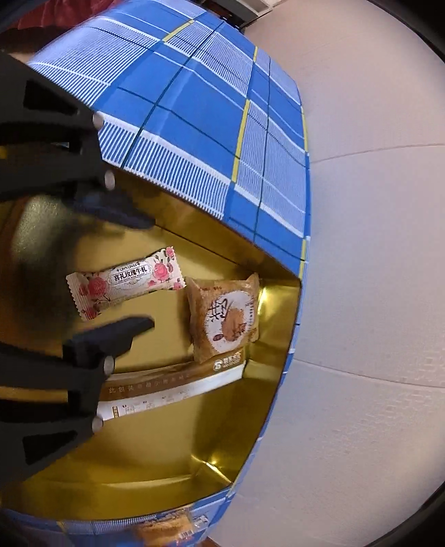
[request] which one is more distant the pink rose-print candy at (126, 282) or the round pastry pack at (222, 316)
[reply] the round pastry pack
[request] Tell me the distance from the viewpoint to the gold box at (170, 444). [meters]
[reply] 0.17 meters
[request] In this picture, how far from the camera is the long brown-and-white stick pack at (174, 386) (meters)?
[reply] 0.16 meters
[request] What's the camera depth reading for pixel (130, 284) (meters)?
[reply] 0.13 meters
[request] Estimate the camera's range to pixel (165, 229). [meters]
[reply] 0.16 meters
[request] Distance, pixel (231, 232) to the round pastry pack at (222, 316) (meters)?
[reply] 0.07 meters
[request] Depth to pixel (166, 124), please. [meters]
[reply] 0.16 meters
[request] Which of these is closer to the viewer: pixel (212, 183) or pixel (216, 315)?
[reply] pixel (216, 315)
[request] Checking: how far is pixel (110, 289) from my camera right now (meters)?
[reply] 0.12 meters
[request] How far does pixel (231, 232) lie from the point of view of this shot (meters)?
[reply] 0.14 meters
